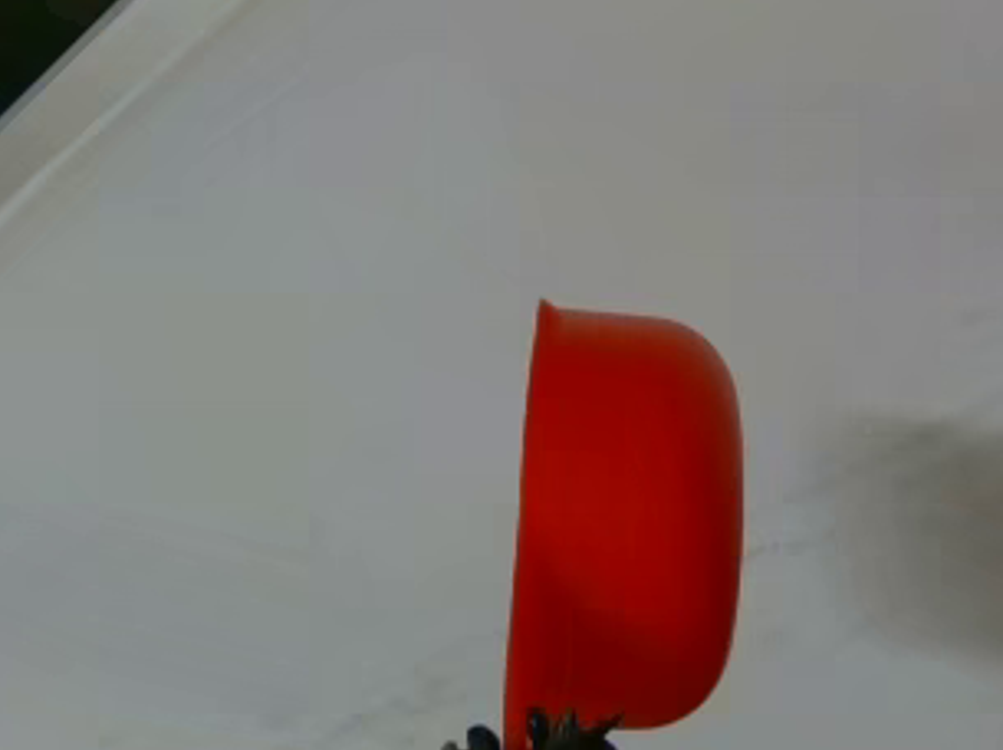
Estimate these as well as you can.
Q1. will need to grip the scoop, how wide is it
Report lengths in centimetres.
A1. about 2.3cm

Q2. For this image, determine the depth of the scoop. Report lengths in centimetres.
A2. about 10.5cm

